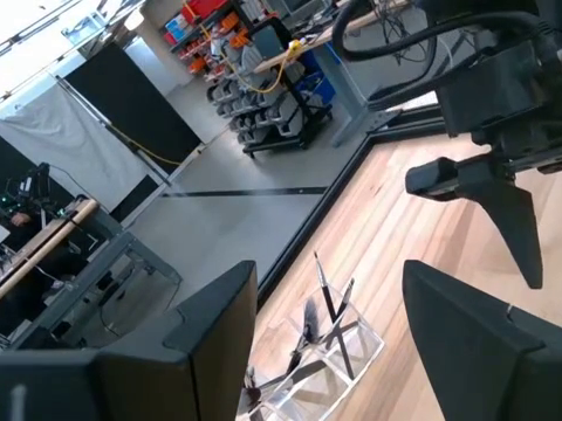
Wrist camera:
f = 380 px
point x=205, y=158/point x=50, y=102 closer to camera ... point x=50, y=102
deeper object, point x=464, y=165 vs point x=534, y=126 ... point x=464, y=165
lens-to-point x=497, y=165 distance ... 25 cm
